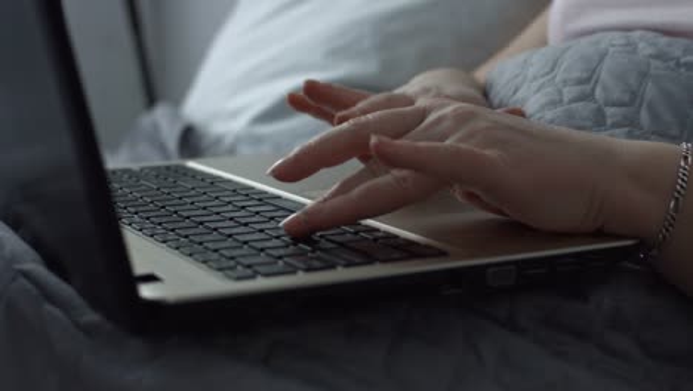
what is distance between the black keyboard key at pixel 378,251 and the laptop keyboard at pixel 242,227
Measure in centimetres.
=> Close to 8.5 centimetres.
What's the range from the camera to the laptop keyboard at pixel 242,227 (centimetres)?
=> Estimated at 67.8 centimetres.
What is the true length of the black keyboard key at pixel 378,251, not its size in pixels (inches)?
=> 1.2 inches, roughly.
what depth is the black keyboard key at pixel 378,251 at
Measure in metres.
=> 0.628 metres from the camera.
